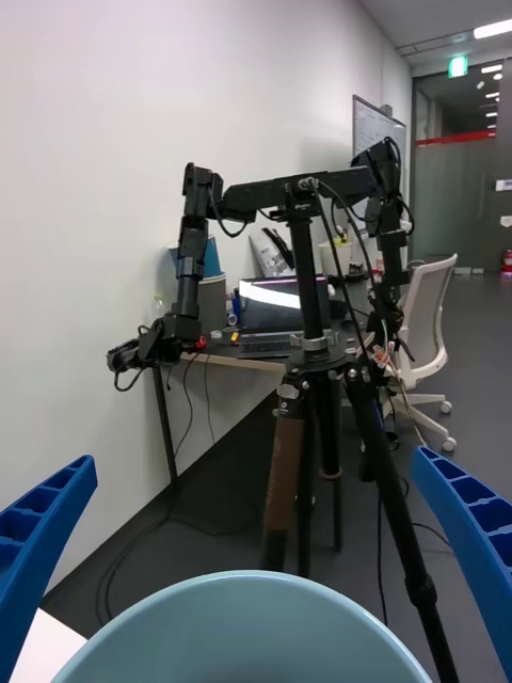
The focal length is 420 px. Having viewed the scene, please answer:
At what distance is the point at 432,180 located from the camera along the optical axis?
6117 millimetres

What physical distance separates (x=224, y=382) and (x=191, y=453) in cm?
40.4

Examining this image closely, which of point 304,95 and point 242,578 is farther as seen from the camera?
point 304,95

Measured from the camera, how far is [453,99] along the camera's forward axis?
557.2cm

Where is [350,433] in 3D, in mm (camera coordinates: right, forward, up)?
(533, 2270, -481)

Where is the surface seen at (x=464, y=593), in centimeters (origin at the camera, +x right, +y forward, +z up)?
(67.6, 131.6, -79.2)

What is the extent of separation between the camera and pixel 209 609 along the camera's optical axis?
0.211 metres

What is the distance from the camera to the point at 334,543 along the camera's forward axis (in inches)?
60.09

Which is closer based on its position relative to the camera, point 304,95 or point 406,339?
point 406,339

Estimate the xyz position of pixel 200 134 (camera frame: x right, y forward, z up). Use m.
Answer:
(-0.233, 1.870, 0.943)

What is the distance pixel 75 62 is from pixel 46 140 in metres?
0.292

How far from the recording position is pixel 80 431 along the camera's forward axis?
56.79 inches

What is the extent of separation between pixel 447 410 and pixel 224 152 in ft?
6.081

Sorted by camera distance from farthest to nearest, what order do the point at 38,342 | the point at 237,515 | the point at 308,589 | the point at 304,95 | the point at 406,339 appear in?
the point at 304,95
the point at 406,339
the point at 237,515
the point at 38,342
the point at 308,589

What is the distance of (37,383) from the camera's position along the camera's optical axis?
1294 mm

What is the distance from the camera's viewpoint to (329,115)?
10.345ft

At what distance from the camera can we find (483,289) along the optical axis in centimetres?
511.7

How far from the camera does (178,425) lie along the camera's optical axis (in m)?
1.900

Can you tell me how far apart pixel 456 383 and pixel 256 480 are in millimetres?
1634

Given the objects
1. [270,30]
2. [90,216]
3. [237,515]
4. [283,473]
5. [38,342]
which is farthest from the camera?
[270,30]

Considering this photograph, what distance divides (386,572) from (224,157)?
1897 millimetres

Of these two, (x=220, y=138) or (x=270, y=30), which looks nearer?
(x=220, y=138)

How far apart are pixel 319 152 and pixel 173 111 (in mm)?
1624
